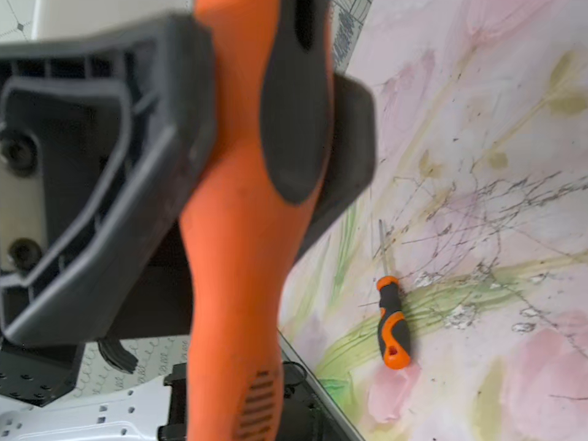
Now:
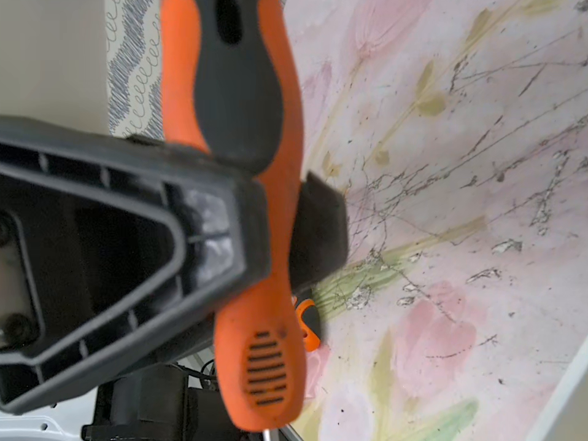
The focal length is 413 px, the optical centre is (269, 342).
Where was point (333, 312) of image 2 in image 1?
[427, 328]
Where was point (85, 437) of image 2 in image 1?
[160, 438]
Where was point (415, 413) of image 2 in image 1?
out of view
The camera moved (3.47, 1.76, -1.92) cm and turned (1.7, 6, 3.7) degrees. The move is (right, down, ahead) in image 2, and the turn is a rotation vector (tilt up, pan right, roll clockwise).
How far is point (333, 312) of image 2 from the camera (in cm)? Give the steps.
Same point in image 1: (427, 328)
Lens distortion: small
Corrected for the turn = (427, 328) rotated by (-1.7, -6, -3.7) degrees = (378, 332)
Disparity in x = 378 - 333 = 45 px
Pixels from centre = 378 - 269 = 109 px
Depth = (focal length * move right - pixels from centre * move ahead) / disparity = (413 * 3.47 - 109 * (-1.92)) / 45 = (1433.11 - (-209.28)) / 45 = 1642.39 / 45 = 36.5 cm
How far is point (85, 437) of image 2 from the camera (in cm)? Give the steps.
Same point in image 1: (160, 438)
Lens distortion: small, but non-square pixels can throw off triangulation
Estimated depth ≈ 35.1 cm
